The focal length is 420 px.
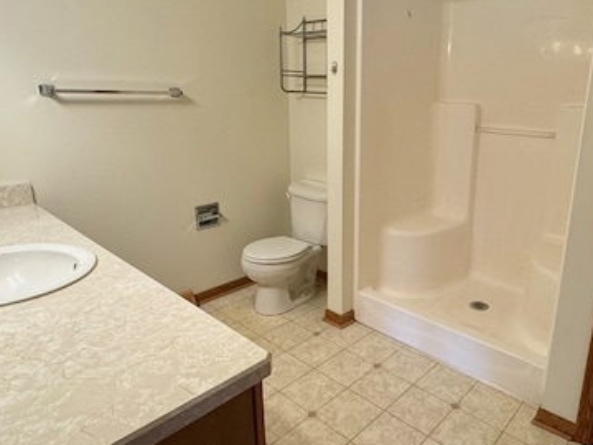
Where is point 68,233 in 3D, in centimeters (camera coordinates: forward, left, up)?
(164, 76, -3)

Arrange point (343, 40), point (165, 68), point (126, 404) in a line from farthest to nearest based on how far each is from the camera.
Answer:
1. point (165, 68)
2. point (343, 40)
3. point (126, 404)

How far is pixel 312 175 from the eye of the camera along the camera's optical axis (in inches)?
112

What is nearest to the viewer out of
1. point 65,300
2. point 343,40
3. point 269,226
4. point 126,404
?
point 126,404

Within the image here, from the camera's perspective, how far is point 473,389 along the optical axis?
1844 mm

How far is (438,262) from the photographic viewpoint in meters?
2.40

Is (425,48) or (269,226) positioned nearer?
(425,48)

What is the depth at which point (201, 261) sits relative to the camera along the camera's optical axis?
2752 millimetres

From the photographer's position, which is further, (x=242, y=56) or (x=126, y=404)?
(x=242, y=56)

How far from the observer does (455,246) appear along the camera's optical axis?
2458mm

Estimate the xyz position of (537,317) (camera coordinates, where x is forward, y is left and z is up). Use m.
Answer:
(1.85, -1.15, -0.45)

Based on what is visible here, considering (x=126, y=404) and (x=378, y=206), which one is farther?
(x=378, y=206)

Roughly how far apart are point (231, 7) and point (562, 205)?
215 centimetres

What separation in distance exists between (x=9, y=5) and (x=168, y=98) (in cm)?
69

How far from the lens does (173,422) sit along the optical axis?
0.75 metres

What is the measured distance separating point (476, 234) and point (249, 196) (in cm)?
148

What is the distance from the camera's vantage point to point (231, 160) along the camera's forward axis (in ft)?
8.84

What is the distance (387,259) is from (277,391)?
0.92m

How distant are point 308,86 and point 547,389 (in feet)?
6.93

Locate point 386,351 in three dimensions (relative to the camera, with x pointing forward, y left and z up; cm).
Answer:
(217, -48, -67)

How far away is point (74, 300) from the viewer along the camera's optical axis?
1.13m

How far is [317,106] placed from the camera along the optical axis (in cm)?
268

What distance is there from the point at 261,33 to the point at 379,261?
5.07 feet
